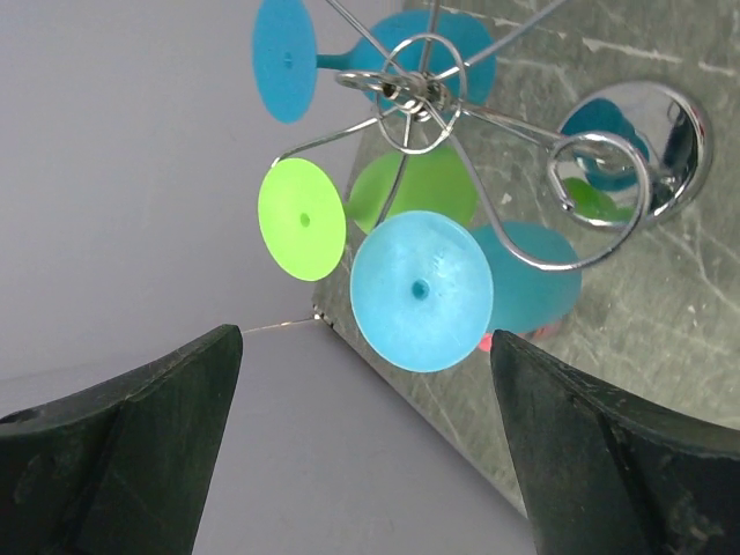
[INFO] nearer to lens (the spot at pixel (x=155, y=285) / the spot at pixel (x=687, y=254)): the spot at pixel (x=687, y=254)
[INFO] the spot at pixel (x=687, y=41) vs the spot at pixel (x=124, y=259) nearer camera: the spot at pixel (x=687, y=41)
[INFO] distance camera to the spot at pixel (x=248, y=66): 539 millimeters
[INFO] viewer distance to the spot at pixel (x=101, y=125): 470 millimeters
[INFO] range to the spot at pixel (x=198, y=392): 114 millimeters
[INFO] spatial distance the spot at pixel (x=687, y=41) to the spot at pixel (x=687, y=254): 192 millimeters
